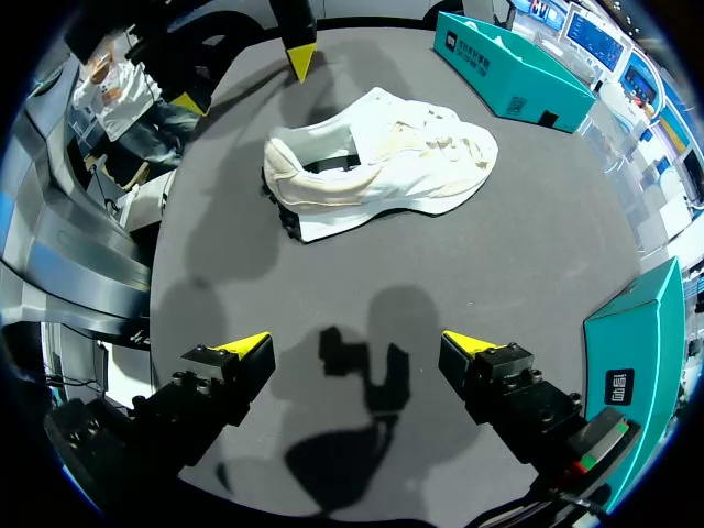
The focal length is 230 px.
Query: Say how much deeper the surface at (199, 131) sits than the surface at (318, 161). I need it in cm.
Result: 11
